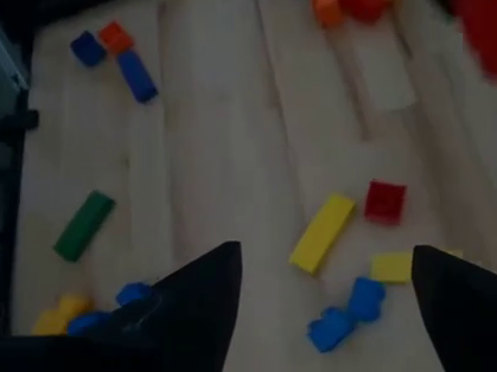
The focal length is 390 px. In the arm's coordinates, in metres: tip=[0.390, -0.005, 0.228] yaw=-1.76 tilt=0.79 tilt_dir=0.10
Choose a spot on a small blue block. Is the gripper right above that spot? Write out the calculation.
Small blue block: pixel (330, 329)
Spot straight below the gripper: (388, 315)
Gap right in the picture ≈ -0.042 m
Gap up in the picture ≈ -0.012 m
Picture right, in the arm's axes = (cos(yaw), sin(yaw)) = (cos(-1.76), sin(-1.76)) = (-0.188, -0.982)
Picture up, in the arm's axes = (-sin(yaw), cos(yaw)) = (0.982, -0.188)
Move = gap right × picture right + gap up × picture up = -0.042 × (-0.188, -0.982) + (-0.012) × (0.982, -0.188) = (-0.004, 0.044) m
Target = tip + move = (0.390, -0.005) + (-0.004, 0.044) = (0.386, 0.039) m
Distance to move = √((-0.004)² + 0.044²) = 0.044 m
Lined up (within 0.02 m)? 0.044 ≥ 0.02, so no
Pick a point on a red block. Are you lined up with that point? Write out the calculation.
Red block: pixel (384, 197)
Spot straight below the gripper: (388, 315)
Gap right in the picture ≈ 0.006 m
Gap up in the picture ≈ 0.096 m
Picture right, in the arm's axes = (cos(yaw), sin(yaw)) = (cos(-1.76), sin(-1.76)) = (-0.188, -0.982)
Picture up, in the arm's axes = (-sin(yaw), cos(yaw)) = (0.982, -0.188)
Move = gap right × picture right + gap up × picture up = 0.006 × (-0.188, -0.982) + 0.096 × (0.982, -0.188) = (0.093, -0.024) m
Target = tip + move = (0.390, -0.005) + (0.093, -0.024) = (0.483, -0.029) m
Distance to move = √(0.093² + (-0.024)²) = 0.096 m
Lined up (within 0.02 m)? 0.096 ≥ 0.02, so no
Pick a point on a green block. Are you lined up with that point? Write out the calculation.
Green block: pixel (82, 229)
Spot straight below the gripper: (388, 315)
Gap right in the picture ≈ -0.306 m
Gap up in the picture ≈ 0.090 m
Picture right, in the arm's axes = (cos(yaw), sin(yaw)) = (cos(-1.76), sin(-1.76)) = (-0.188, -0.982)
Picture up, in the arm's axes = (-sin(yaw), cos(yaw)) = (0.982, -0.188)
Move = gap right × picture right + gap up × picture up = -0.306 × (-0.188, -0.982) + 0.090 × (0.982, -0.188) = (0.146, 0.284) m
Target = tip + move = (0.390, -0.005) + (0.146, 0.284) = (0.536, 0.279) m
Distance to move = √(0.146² + 0.284²) = 0.319 m
Lined up (within 0.02 m)? 0.319 ≥ 0.02, so no
